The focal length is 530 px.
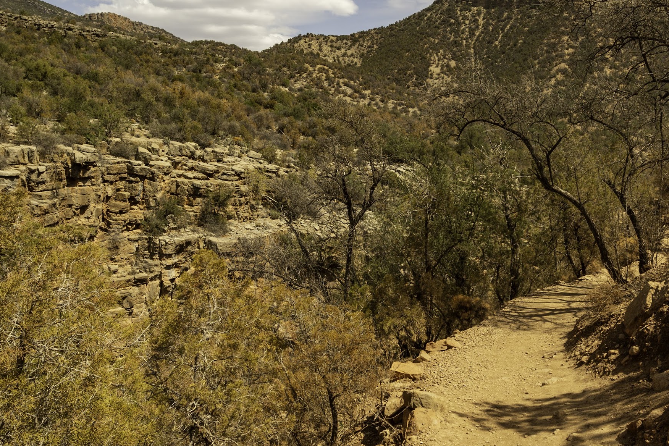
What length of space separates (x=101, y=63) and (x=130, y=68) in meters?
1.41

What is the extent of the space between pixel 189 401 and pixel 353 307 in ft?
16.3

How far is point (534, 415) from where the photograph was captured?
7.44m

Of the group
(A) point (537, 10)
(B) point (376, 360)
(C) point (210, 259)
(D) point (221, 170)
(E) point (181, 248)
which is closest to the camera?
(C) point (210, 259)

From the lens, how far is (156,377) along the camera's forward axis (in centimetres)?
754

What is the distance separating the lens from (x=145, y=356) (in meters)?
7.44

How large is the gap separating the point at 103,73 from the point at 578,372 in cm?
2261

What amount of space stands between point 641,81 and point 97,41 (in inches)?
1114

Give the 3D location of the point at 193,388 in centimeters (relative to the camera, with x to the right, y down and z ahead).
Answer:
(-184, 224, 755)

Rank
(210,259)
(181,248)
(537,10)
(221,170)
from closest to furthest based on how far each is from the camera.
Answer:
(210,259) → (181,248) → (221,170) → (537,10)

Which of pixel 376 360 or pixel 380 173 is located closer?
pixel 376 360

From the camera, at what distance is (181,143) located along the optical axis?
67.7ft

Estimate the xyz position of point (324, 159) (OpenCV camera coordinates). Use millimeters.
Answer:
(-154, -1851, 15417)

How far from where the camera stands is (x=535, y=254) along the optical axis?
1784 centimetres

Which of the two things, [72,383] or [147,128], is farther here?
[147,128]

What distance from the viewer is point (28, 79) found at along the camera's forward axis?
20.7 metres

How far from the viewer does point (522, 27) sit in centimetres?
4351

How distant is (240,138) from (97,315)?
56.5ft

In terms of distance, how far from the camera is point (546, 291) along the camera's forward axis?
13965 mm

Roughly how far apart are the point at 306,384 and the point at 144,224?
971cm

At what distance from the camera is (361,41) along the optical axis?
2148 inches

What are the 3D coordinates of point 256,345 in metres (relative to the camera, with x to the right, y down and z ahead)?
(-1.12, 1.86, 8.32)

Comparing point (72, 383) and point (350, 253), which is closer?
point (72, 383)
